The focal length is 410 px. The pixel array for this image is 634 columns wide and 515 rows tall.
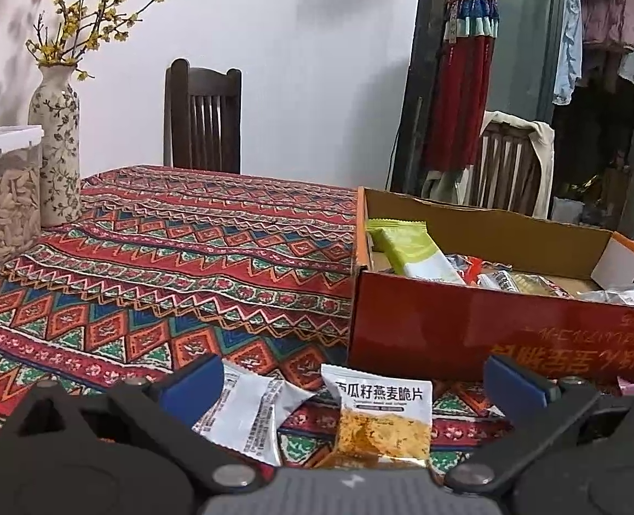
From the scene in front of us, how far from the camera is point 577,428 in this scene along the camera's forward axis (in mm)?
70

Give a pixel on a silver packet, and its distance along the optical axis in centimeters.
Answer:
(246, 411), 18.6 centimeters

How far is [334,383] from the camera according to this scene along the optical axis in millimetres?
214

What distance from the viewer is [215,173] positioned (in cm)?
75.5

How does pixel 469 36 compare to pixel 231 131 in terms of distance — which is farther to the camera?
pixel 469 36

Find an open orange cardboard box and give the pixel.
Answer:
(498, 329)

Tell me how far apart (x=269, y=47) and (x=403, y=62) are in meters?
0.696

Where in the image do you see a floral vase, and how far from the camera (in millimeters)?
(57, 148), 395 millimeters

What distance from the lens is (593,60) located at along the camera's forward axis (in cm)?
243.6

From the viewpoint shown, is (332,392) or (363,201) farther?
(363,201)

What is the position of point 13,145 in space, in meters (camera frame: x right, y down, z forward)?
(-0.286, -0.102, 0.295)

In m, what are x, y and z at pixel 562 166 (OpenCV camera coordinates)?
(2.222, -0.843, 3.190)

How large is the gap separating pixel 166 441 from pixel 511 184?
70.51 inches

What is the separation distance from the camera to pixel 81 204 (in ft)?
1.511

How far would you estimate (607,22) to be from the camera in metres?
2.024

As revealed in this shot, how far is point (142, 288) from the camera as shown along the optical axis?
1.046ft

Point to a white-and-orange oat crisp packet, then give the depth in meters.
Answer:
(383, 416), 0.198 meters

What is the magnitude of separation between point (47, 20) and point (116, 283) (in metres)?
0.382

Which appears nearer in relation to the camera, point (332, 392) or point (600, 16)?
point (332, 392)

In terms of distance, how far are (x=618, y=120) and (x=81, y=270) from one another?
421.9 cm

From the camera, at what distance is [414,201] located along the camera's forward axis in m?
0.429
